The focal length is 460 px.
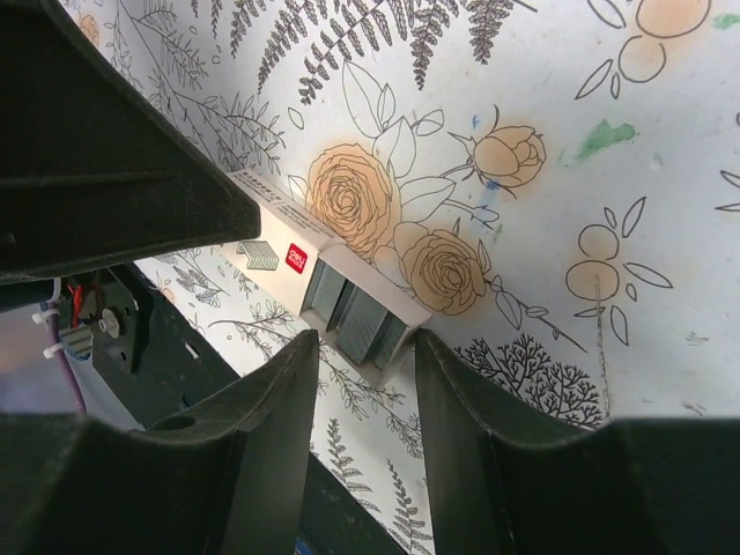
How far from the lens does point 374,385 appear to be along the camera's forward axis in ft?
0.510

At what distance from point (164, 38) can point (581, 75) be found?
167 millimetres

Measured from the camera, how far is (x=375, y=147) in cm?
14.3

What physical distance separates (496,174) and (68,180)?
11.3 cm

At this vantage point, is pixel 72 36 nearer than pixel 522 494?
No

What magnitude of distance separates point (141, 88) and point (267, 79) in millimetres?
84

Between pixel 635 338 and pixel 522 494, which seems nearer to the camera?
pixel 522 494

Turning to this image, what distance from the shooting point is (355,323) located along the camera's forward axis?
15.2 centimetres

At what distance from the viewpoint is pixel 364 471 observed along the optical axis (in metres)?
0.189

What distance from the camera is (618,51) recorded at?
100 millimetres

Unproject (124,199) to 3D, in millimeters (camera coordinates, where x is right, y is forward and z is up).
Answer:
(-70, 129, 24)

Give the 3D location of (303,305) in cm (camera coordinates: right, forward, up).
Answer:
(-2.4, 16.1, -0.8)

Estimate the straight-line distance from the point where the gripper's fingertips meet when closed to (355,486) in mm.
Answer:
83

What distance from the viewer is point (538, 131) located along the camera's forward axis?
4.49 inches

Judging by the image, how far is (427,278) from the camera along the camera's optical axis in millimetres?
145

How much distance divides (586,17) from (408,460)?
15.0 centimetres

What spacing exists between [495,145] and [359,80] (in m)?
0.049

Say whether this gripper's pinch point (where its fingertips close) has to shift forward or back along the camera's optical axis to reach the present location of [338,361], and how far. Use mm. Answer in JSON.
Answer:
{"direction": "forward", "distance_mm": 31}

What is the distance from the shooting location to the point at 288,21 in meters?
0.149

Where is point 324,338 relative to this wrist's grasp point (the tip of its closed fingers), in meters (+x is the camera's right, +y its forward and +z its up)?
(-0.015, 0.011, 0.000)

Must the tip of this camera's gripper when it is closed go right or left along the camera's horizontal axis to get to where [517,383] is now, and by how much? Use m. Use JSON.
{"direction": "right", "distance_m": 0.046}

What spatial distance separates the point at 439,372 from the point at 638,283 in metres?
0.054

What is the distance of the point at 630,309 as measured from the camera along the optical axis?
113mm

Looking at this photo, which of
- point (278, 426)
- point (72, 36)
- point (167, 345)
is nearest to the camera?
point (278, 426)

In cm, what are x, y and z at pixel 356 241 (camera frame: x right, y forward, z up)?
(-0.5, 15.8, 1.4)

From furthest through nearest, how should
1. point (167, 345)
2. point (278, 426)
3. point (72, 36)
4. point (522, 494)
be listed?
point (167, 345), point (72, 36), point (278, 426), point (522, 494)
